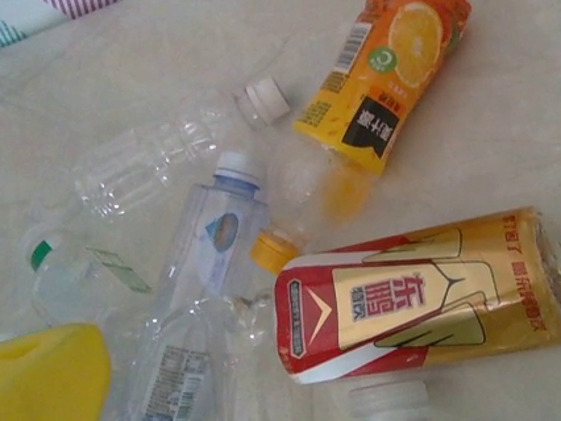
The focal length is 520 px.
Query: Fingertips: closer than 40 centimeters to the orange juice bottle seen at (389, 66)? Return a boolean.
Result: true
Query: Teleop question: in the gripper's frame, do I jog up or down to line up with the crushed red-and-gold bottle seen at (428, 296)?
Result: down
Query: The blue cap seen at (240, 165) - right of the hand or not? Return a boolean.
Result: false
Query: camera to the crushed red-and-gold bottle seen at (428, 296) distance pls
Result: 23.1 centimeters
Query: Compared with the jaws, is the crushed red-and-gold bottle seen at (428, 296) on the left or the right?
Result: right
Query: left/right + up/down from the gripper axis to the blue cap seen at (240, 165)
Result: 8.1 centimeters to the left, 9.1 centimeters down
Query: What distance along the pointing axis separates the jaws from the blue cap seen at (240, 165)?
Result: 24.5 centimeters
